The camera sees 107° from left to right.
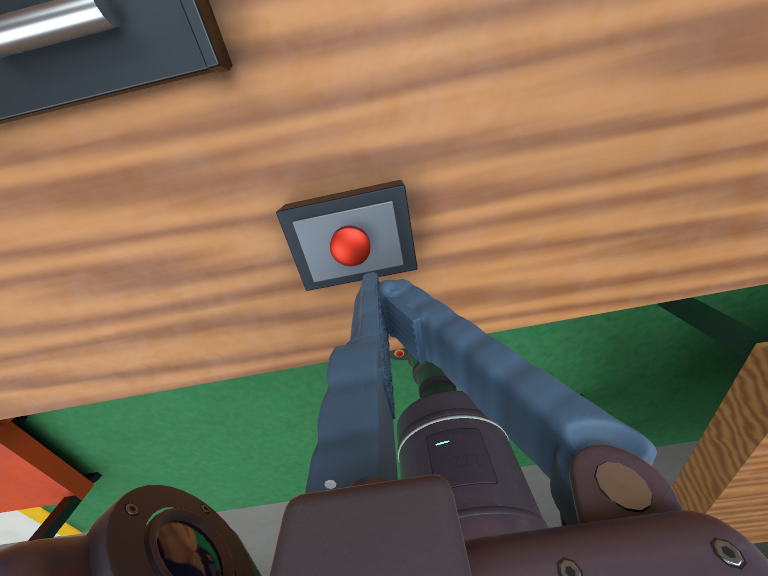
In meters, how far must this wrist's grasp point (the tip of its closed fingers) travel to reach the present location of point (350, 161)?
0.183

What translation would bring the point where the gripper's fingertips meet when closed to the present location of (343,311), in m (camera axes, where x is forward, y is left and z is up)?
(0.205, 0.057, -0.030)

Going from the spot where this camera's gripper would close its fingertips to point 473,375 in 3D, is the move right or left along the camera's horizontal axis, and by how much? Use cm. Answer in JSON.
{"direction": "right", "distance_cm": 3.9}

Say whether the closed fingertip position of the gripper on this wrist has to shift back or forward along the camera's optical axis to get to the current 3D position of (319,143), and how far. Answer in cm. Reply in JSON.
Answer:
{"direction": "forward", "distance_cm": 9.9}

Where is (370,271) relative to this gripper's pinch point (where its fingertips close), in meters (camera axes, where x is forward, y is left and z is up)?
(0.129, 0.015, 0.023)

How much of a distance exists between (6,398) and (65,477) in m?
2.295

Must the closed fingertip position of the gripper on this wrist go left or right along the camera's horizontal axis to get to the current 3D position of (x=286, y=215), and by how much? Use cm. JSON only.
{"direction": "left", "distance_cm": 10.3}

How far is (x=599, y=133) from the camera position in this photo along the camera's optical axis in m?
0.309

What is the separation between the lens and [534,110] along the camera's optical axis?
0.296 m

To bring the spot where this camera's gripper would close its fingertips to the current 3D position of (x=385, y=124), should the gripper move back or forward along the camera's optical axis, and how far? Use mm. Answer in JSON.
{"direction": "forward", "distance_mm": 93}

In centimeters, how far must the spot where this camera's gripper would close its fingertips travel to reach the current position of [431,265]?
18.9

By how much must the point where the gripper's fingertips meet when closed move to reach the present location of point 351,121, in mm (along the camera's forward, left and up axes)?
(90, 33, 176)

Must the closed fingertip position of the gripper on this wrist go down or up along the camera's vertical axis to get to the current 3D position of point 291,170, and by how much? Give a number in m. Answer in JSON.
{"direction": "up", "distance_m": 0.134}

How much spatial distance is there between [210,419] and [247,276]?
1.945m

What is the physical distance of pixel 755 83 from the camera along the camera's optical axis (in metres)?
0.292

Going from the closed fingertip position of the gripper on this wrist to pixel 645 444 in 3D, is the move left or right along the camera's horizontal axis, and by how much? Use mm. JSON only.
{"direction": "right", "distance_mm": 73}

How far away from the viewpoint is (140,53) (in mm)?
250

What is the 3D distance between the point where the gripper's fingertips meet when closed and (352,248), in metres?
0.114

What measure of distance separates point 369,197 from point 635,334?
2.009 metres

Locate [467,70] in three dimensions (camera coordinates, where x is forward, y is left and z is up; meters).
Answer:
(0.277, -0.082, 0.212)
